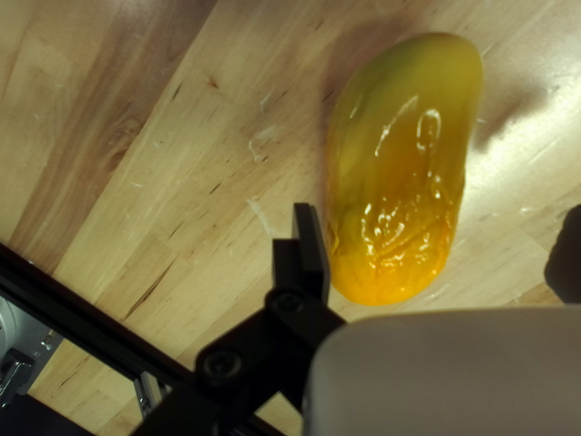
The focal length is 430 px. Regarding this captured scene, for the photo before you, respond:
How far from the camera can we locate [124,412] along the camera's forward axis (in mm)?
358

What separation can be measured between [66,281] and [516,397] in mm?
293

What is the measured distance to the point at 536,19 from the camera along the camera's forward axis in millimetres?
175

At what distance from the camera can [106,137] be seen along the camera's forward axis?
22.8 centimetres

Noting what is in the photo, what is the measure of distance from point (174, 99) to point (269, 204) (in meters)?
0.073

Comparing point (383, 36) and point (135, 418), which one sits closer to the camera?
point (383, 36)

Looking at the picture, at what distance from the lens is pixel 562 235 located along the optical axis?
0.494ft

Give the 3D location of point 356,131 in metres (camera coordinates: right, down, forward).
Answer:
(0.024, -0.032, 0.163)

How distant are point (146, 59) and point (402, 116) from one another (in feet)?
0.411

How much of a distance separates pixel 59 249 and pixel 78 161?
0.235 ft

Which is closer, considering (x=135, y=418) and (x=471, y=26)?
(x=471, y=26)

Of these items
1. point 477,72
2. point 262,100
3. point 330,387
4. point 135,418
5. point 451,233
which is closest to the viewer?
point 330,387

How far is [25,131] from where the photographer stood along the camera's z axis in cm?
23.3

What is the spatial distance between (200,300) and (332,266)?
0.387ft

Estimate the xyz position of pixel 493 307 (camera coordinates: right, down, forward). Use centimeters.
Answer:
(11.1, 4.9, 24.5)

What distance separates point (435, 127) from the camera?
158mm

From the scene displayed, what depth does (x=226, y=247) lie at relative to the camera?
25.2cm

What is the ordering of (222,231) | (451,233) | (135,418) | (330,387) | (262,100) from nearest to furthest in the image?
(330,387) < (451,233) < (262,100) < (222,231) < (135,418)

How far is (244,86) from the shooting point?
0.667 feet

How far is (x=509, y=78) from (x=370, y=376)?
0.537ft

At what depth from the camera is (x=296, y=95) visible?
0.202 metres

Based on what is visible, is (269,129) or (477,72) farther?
(269,129)

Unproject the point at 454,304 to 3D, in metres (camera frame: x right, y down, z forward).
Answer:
(0.092, 0.049, 0.248)
